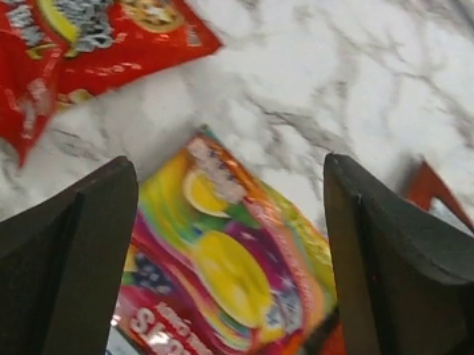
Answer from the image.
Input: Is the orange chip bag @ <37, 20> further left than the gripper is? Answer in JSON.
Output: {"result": true}
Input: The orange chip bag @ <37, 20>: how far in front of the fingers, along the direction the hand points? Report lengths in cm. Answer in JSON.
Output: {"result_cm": 8.8}
